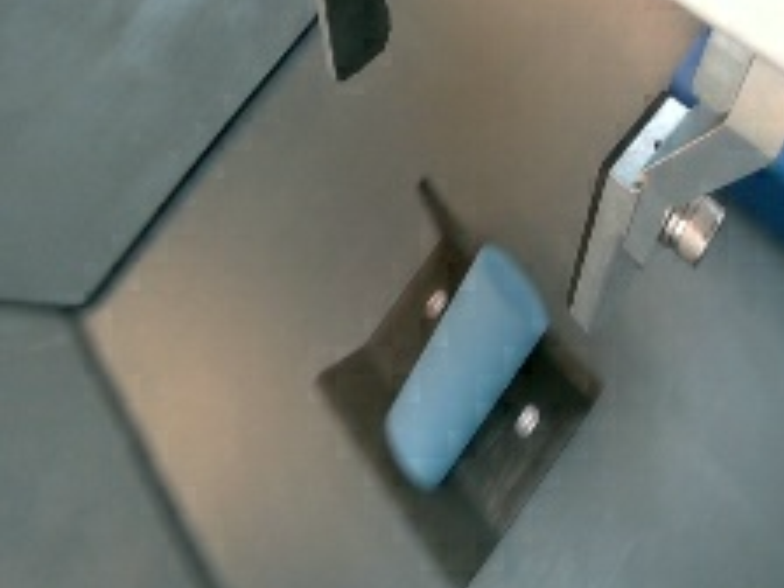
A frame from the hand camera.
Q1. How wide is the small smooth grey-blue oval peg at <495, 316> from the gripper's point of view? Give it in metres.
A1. 0.04m

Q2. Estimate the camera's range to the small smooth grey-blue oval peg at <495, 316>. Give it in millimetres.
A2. 253mm

